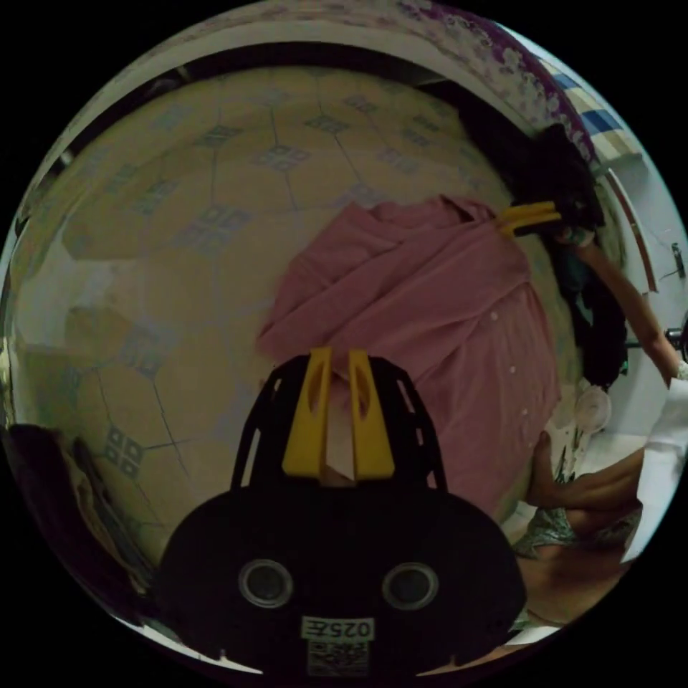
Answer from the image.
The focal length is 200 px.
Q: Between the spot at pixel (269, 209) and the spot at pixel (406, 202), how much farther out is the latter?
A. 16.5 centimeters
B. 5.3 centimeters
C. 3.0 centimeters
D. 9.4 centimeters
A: B
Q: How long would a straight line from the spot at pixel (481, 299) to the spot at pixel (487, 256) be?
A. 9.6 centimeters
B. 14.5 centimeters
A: A
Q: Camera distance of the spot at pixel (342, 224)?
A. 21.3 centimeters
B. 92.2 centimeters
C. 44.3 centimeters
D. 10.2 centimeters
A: A
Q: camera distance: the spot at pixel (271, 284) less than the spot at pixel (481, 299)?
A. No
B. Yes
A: B
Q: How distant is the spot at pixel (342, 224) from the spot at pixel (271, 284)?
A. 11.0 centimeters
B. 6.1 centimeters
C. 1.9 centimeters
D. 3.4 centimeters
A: A
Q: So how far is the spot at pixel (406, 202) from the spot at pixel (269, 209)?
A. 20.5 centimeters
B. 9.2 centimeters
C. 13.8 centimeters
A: A
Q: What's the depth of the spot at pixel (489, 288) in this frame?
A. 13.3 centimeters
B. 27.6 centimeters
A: B
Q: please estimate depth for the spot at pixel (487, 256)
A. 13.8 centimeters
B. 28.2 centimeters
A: B
